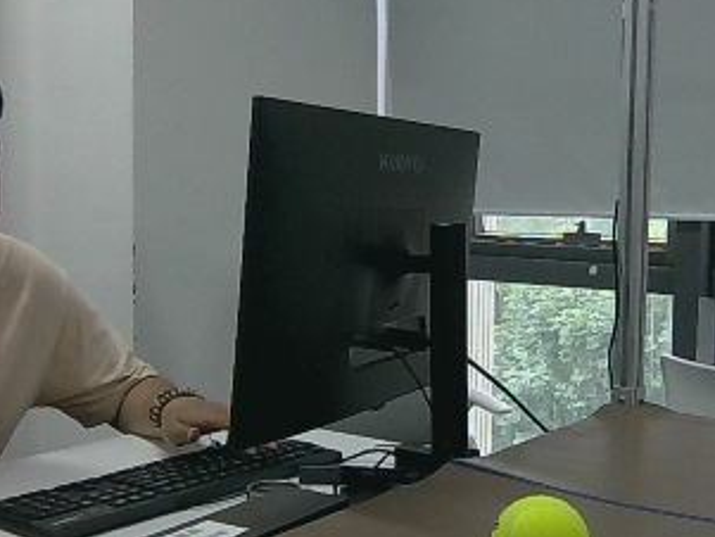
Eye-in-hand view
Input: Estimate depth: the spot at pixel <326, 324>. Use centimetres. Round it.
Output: 110 centimetres, roughly.
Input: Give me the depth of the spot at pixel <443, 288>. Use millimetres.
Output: I'd estimate 1168 millimetres.
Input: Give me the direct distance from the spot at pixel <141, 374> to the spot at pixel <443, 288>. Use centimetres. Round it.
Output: Roughly 66 centimetres.
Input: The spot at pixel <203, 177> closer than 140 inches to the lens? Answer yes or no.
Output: Yes.
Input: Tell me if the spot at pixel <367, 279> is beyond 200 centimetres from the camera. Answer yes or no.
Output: No.
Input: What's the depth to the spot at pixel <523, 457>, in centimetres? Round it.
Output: 109 centimetres, roughly.
